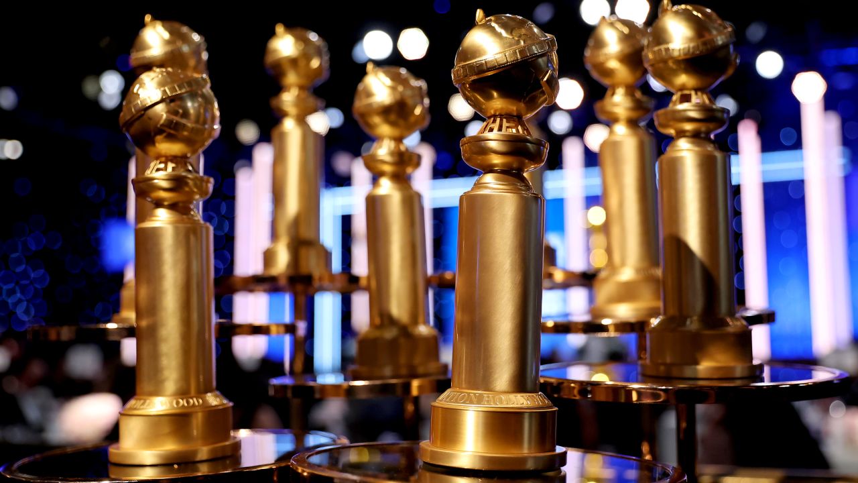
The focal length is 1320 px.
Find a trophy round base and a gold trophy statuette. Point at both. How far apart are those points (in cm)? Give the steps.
Trophy round base: pixel (493, 460), depth ≈ 82.6 cm
Gold trophy statuette: pixel (499, 261), depth ≈ 84.5 cm
Offset across the image ≈ 12.4 cm
Depth offset = 84.5 − 82.6 = 1.9 cm
Straight-line distance = √(offset across the image² + depth offset²) = √(12.4² + 1.9²) = 12.5 cm
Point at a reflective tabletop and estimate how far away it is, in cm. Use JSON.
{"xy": [412, 466], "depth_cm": 85.3}
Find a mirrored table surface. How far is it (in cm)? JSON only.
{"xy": [686, 388], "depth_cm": 94.0}
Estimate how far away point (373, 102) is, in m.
1.267
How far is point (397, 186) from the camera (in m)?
1.255
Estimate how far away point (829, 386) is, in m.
0.955
